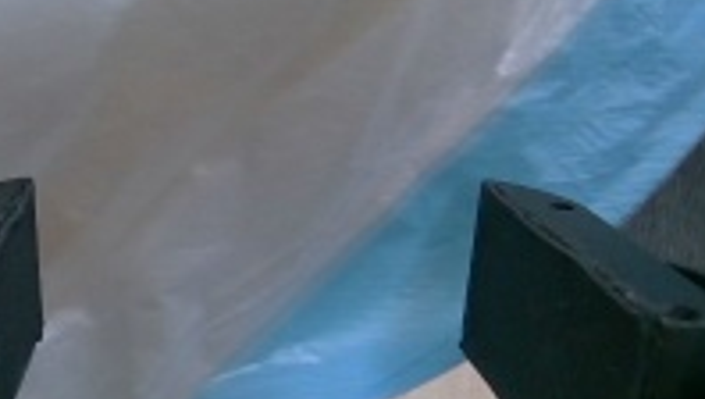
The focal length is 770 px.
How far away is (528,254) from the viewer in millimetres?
95

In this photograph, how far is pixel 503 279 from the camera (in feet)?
0.331

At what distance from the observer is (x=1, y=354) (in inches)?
3.14

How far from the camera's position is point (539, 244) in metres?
0.093

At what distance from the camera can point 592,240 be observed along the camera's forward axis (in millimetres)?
93

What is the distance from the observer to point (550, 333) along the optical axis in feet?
0.297

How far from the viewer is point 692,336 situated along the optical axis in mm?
74
